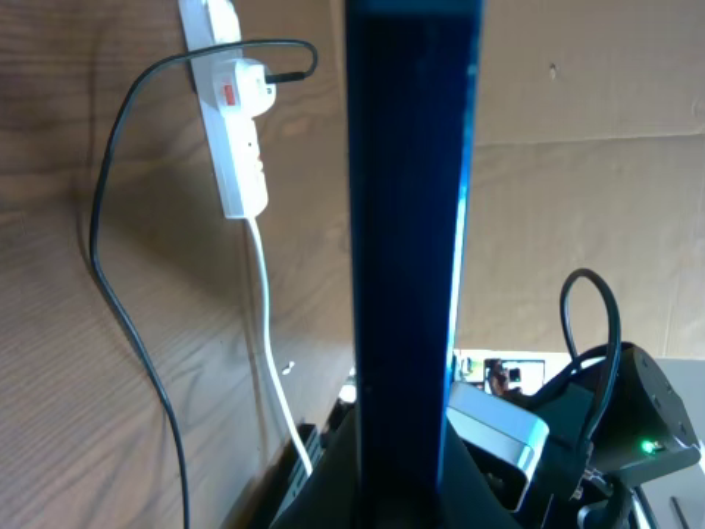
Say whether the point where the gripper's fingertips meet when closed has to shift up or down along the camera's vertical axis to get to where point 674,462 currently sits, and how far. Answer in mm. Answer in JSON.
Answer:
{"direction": "down", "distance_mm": 72}

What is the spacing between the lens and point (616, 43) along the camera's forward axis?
0.702 metres

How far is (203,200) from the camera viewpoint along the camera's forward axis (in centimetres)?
46.8

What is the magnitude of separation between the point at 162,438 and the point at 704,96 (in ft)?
2.805

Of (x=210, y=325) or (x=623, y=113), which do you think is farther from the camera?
(x=623, y=113)

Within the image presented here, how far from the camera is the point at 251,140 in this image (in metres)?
0.498

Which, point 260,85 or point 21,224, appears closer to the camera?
point 21,224

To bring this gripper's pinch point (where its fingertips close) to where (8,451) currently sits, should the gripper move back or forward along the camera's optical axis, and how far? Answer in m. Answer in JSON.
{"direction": "forward", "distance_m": 0.192}

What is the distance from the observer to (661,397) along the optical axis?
0.765 ft

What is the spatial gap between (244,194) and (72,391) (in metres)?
0.237

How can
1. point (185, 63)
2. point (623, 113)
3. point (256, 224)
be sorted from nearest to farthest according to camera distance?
point (185, 63) → point (256, 224) → point (623, 113)

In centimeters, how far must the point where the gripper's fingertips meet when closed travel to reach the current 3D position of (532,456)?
9.7

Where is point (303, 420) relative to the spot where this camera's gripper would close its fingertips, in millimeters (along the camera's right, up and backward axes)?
(-78, -191, -602)

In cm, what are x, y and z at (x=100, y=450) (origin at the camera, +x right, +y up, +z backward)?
(-17.4, -13.0, -34.9)

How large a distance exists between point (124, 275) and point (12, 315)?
0.087 metres

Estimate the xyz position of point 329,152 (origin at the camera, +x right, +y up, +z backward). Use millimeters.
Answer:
(-36, 190, -815)

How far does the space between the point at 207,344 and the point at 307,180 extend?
0.327 m

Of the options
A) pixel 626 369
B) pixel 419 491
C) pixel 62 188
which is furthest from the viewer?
pixel 62 188

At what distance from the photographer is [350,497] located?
0.212ft

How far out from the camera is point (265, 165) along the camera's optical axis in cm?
58.9

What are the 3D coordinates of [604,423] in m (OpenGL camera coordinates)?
(0.131, -0.083, -0.236)

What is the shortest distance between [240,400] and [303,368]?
0.179m

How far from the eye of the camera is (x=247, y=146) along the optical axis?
1.606 ft

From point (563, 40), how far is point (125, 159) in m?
0.675

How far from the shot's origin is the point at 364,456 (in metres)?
0.065

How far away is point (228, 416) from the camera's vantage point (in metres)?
0.504

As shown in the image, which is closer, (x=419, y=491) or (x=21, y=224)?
(x=419, y=491)
